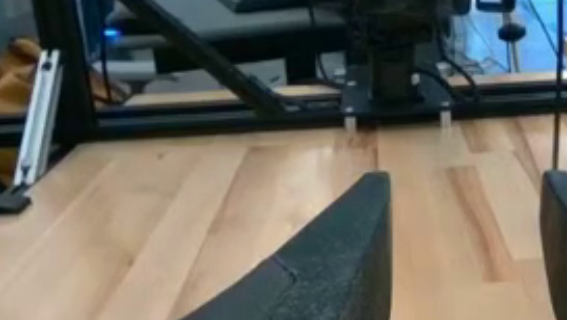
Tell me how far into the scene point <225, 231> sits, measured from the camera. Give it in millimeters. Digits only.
574
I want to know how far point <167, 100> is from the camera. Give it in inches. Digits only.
35.7
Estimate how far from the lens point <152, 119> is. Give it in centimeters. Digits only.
82.5
